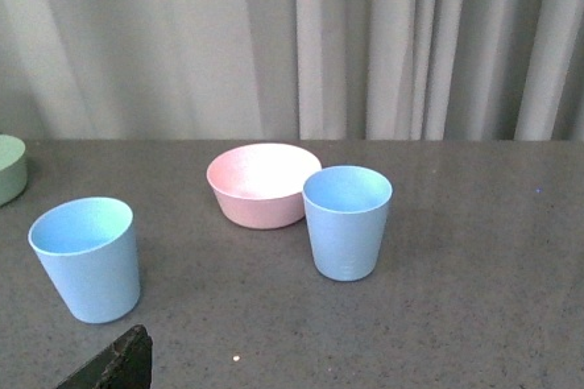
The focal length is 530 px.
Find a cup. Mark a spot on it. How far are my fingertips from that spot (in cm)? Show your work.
Where the fingertips would meet: at (364, 337), depth ~ 10.0 cm
Cup: at (83, 239), depth ~ 43.7 cm
Forward = object depth - fingertip depth = 43.7 - 10.0 = 33.7 cm
Right of the fingertips ~ -20.8 cm
Down from the fingertips ~ -0.6 cm
Distance = sqrt(forward**2 + right**2 + down**2) = sqrt(33.7**2 + (-20.8)**2 + (-0.6)**2) = 39.6 cm
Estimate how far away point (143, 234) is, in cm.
53.2
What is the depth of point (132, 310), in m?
0.440
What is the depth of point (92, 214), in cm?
43.7
